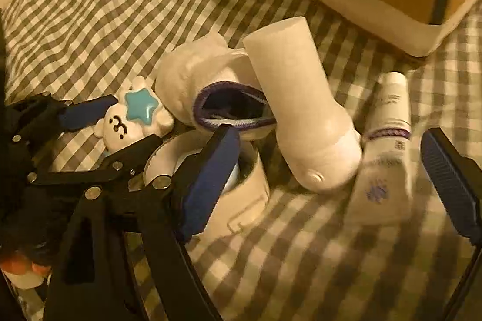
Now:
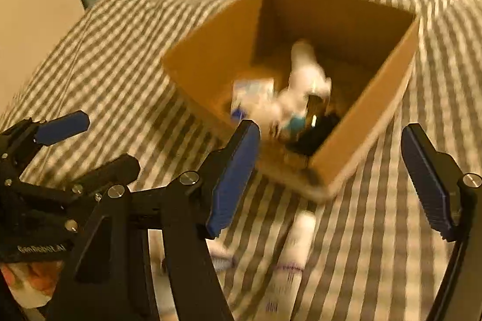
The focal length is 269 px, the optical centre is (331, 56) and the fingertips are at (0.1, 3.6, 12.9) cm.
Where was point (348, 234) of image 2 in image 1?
[450, 98]
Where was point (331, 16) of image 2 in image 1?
out of view
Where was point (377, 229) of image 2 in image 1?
out of view
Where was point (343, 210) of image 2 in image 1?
[439, 73]
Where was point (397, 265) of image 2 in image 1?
out of view
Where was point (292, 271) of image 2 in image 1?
[399, 137]
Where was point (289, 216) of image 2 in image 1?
[373, 78]
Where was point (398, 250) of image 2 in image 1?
out of view
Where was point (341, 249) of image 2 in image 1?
[444, 114]
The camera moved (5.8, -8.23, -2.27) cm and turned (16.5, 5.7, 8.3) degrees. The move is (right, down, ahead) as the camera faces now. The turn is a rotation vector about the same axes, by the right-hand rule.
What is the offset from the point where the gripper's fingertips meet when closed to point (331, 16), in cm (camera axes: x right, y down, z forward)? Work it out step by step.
Same point in image 1: out of view, so can't triangulate
Depth by eye ≈ 31.9 cm
Right of the camera = (x − centre x) × depth ÷ focal length = (331 − 331) × 31.9 ÷ 269 = 0.0 cm
Down from the camera = (y − centre y) × depth ÷ focal length = (16 − 56) × 31.9 ÷ 269 = -4.7 cm
From the fingertips = (right, down, depth) − fingertips = (0.0, -4.7, 31.9) − (0.1, 3.6, 12.9) = (-0.1, -8.3, 19.0) cm
If I closed now, would that point be between the fingertips? no
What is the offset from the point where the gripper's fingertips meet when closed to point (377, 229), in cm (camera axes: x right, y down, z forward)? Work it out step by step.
Same point in image 1: out of view, so can't triangulate
Depth by eye ≈ 18.2 cm
Right of the camera ≈ 3.7 cm
Down from the camera ≈ 13.9 cm
From the fingertips = (right, down, depth) − fingertips = (3.7, 13.9, 18.2) − (0.1, 3.6, 12.9) = (3.6, 10.3, 5.3) cm
If I closed now, would that point be between the fingertips? no
